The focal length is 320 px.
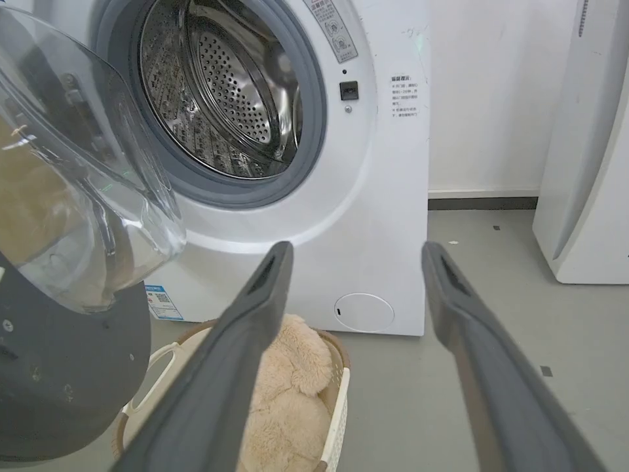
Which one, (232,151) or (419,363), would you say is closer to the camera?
(419,363)

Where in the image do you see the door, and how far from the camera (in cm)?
(31,366), 19.0 cm

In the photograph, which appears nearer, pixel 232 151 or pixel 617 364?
pixel 617 364

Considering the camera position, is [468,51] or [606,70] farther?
[468,51]

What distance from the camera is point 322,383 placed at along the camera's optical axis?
0.47 metres

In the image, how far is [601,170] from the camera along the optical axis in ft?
1.63

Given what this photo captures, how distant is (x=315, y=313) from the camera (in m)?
0.63

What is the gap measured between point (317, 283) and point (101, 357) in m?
0.37

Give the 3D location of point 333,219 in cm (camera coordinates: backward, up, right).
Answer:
(-49.7, 2.5, 3.0)

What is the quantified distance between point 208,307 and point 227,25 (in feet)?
1.96

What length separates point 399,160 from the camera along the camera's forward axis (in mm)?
409

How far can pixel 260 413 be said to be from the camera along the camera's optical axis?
0.46 metres

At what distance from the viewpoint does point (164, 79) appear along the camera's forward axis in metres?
0.68

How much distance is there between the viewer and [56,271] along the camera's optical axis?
0.23 metres

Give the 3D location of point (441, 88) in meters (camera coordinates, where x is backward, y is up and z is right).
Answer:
(-0.767, 0.368, 0.315)

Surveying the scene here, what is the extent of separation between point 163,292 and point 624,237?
36.68 inches

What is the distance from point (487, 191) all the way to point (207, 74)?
0.80 meters

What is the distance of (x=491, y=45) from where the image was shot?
686 millimetres
